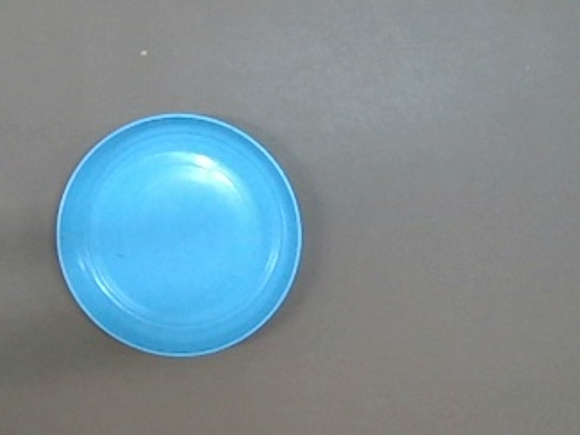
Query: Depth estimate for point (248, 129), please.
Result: around 568 mm
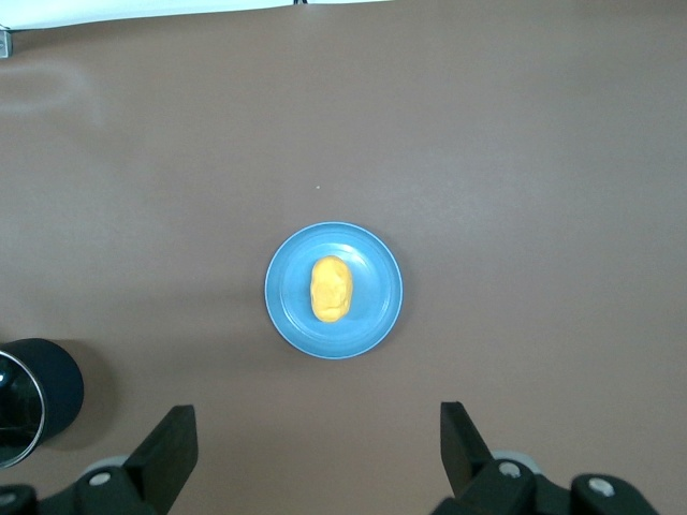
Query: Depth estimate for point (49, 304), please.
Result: around 645 mm
